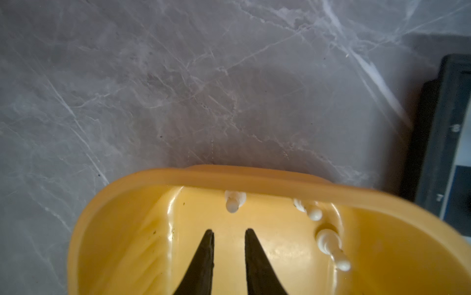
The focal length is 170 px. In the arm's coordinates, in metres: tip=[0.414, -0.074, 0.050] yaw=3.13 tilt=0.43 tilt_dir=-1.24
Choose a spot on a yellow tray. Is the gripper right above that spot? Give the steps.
Yellow tray: at (141, 226)
Where the gripper would land: (235, 213)
Gap right in the image ≈ -0.060 m
Gap up in the image ≈ -0.001 m
Image right, in the arm's axes = (cos(yaw), sin(yaw)) = (cos(3.13), sin(3.13)) = (-1.000, 0.012)
Image up, in the arm's axes = (-sin(yaw), cos(yaw)) = (-0.012, -1.000)
Move = gap right × image right + gap up × image up = -0.060 × (-1.000, 0.012) + (-0.001) × (-0.012, -1.000) = (0.060, 0.000) m
Goal = tip + move = (0.414, -0.074) + (0.060, 0.000) = (0.474, -0.074) m
Length of the move = √(0.060² + 0.000²) = 0.060 m
Lined up (within 0.02 m)? 0.060 ≥ 0.02, so no
